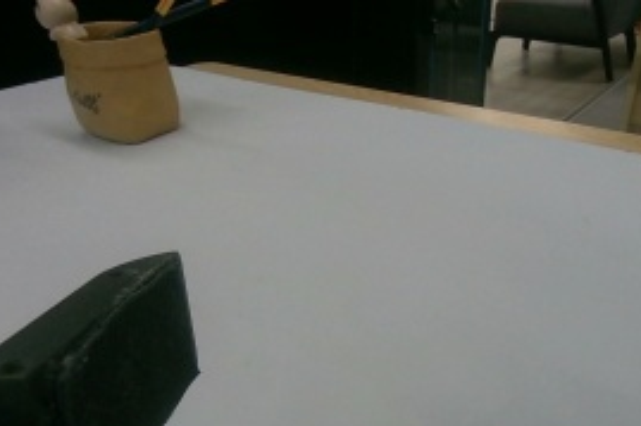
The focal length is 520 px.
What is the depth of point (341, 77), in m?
1.464
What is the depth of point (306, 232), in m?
0.294
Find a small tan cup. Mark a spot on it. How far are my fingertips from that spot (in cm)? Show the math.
Where the fingertips would meet: at (440, 325), depth ≈ 11.2 cm
Small tan cup: at (120, 89), depth ≈ 38.6 cm
Forward = object depth - fingertip depth = 38.6 - 11.2 = 27.4 cm
Right of the fingertips ≈ -21.8 cm
Down from the fingertips ≈ -15.8 cm
Total distance = √(forward² + right² + down²) = √(27.4² + (-21.8)² + (-15.8)²) = 38.4 cm
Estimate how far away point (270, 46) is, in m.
1.400
